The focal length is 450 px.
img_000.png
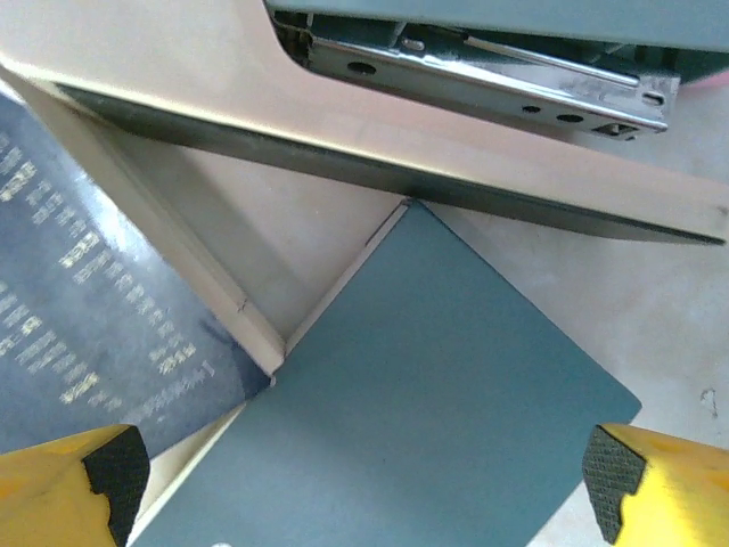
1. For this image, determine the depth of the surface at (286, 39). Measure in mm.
About 96mm
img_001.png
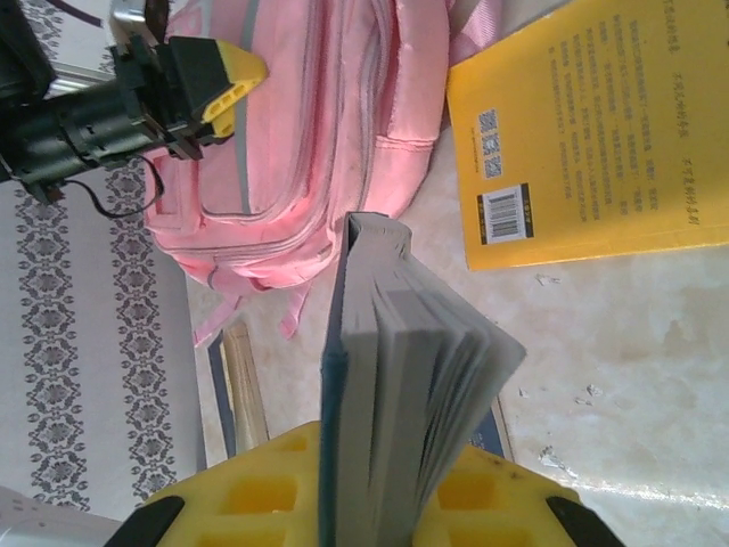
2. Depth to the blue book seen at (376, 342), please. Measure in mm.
About 49mm
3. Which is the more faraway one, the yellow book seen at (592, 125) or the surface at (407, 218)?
The surface at (407, 218)
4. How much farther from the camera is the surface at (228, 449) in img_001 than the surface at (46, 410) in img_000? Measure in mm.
560mm
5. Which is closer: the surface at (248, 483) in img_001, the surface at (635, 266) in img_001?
The surface at (248, 483) in img_001
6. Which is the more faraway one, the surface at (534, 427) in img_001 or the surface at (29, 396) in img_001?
The surface at (29, 396) in img_001
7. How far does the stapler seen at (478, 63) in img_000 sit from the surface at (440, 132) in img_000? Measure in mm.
About 27mm
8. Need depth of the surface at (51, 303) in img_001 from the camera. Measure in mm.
About 723mm
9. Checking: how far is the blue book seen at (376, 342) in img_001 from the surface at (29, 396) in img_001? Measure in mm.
About 834mm
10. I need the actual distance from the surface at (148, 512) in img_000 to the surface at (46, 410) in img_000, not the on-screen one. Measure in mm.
About 37mm
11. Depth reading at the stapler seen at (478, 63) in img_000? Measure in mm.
About 96mm
